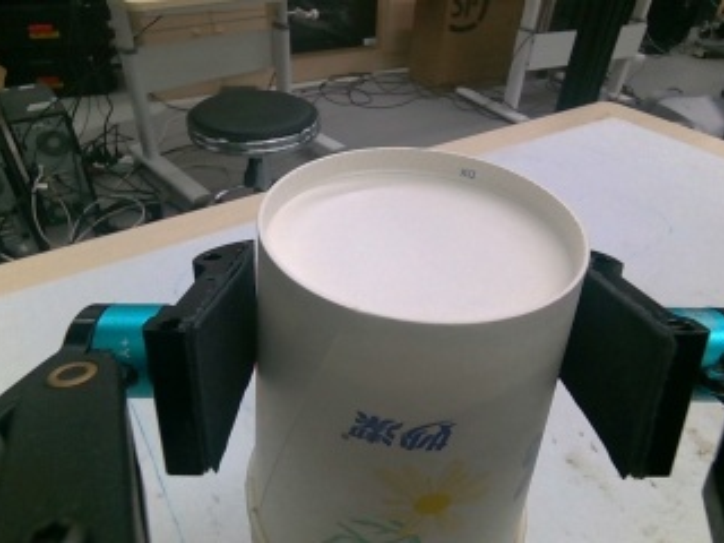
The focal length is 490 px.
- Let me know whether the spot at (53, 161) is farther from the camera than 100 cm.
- Yep.
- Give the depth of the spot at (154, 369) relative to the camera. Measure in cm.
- Around 7 cm.
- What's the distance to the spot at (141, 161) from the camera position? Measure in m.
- Around 1.69 m.
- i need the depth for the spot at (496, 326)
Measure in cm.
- Around 7 cm.
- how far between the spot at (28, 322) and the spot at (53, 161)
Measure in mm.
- Around 1321 mm.
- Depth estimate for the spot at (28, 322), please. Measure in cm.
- Around 32 cm.
